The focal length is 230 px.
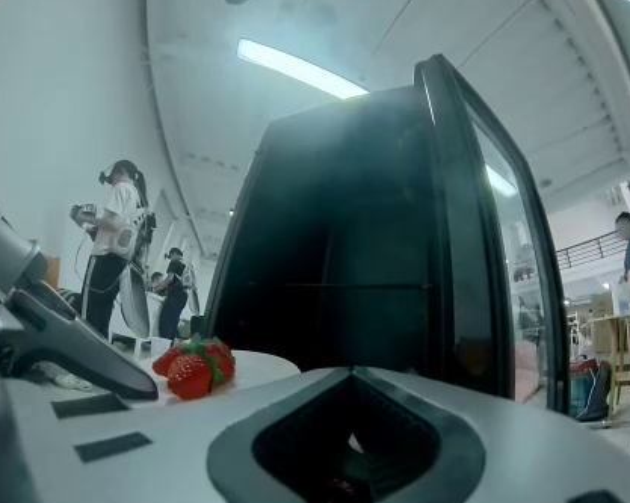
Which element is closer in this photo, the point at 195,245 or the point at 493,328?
the point at 493,328

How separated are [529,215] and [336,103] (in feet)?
1.588

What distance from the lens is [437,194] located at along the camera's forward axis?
9.66 inches

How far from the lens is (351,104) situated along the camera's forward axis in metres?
0.405

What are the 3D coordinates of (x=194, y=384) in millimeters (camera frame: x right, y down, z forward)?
(-86, 90, 139)

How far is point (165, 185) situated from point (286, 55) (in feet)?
9.980

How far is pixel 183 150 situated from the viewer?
322.1 cm

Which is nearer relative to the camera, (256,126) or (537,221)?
(537,221)

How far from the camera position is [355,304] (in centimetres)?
55.2

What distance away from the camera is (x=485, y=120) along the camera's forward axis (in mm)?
321

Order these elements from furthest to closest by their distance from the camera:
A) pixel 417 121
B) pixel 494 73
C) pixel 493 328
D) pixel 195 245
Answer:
pixel 195 245, pixel 494 73, pixel 417 121, pixel 493 328

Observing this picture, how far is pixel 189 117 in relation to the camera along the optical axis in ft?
8.578

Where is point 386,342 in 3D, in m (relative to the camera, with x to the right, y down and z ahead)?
(0.158, 0.209, 0.483)

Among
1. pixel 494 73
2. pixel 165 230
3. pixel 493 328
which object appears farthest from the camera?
pixel 165 230

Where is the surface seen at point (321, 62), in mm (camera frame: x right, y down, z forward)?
(-1, -1753, 1798)

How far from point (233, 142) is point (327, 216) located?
2.961 metres

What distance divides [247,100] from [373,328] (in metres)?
2.778

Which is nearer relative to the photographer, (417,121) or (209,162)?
(417,121)

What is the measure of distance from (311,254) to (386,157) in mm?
295

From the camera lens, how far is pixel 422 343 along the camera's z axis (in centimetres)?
44.2

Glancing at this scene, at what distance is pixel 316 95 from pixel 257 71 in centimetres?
64.9

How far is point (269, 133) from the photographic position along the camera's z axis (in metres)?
0.478

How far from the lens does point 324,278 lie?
61.8 cm
